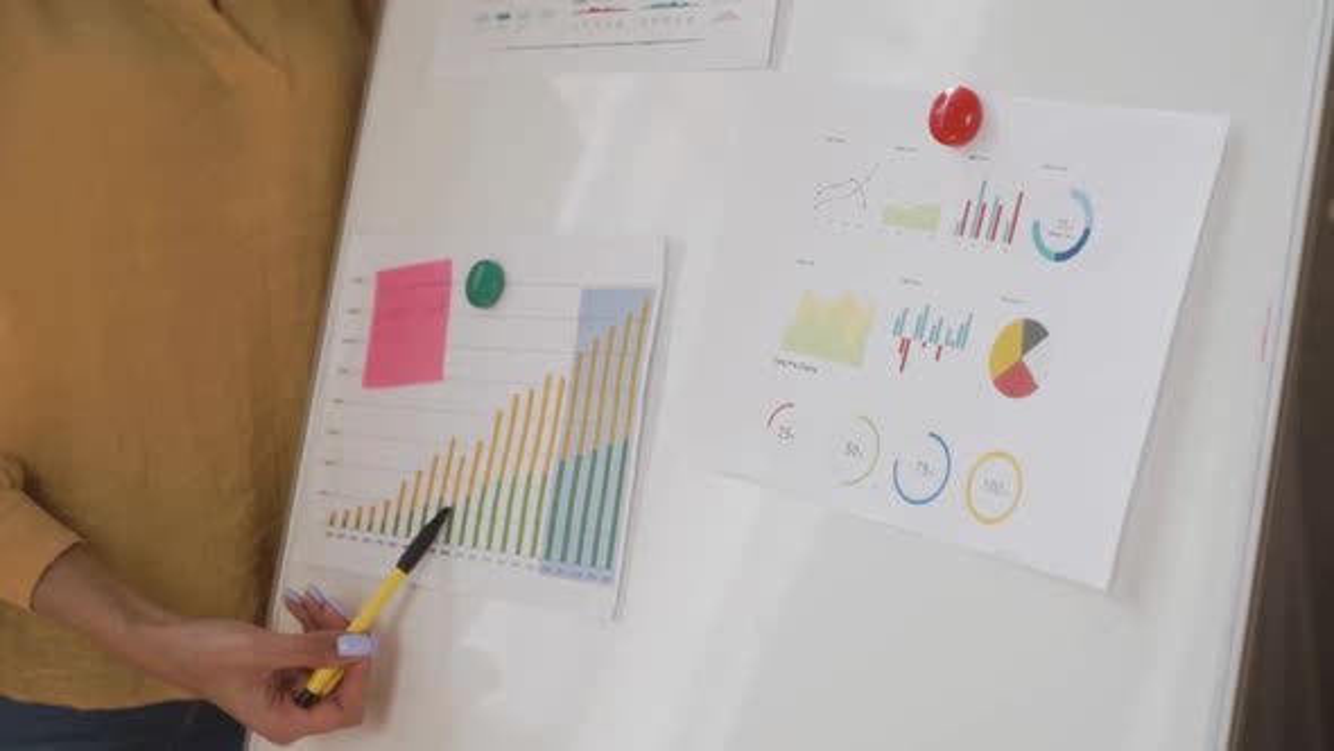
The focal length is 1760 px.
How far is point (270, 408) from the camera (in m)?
1.105
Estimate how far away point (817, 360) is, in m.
0.873
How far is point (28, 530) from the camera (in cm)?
102.4
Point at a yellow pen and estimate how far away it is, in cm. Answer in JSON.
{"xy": [374, 607], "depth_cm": 97.6}
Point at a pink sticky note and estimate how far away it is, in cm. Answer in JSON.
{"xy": [410, 326], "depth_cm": 101.7}
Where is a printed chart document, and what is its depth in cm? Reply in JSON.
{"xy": [955, 311], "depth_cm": 84.1}
